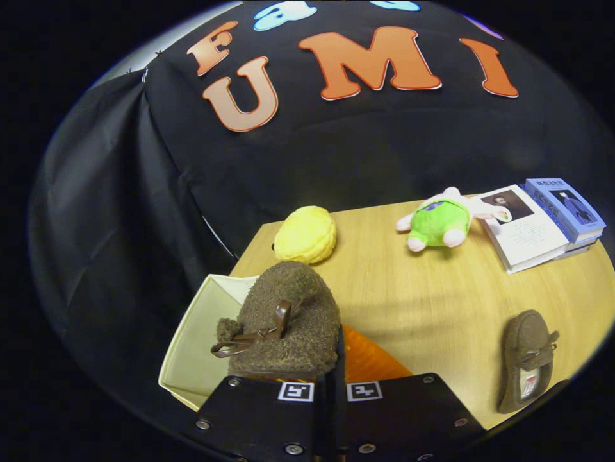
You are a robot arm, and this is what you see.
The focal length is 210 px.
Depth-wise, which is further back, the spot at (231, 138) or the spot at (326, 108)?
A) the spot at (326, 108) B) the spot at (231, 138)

B

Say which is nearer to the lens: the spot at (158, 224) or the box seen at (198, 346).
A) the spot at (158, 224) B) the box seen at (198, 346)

B

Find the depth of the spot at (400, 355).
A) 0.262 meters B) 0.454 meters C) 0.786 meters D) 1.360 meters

A

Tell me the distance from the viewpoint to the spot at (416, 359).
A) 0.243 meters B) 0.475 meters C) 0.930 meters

A

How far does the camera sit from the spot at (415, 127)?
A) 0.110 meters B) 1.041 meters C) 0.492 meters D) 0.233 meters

C

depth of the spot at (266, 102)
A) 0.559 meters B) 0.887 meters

A

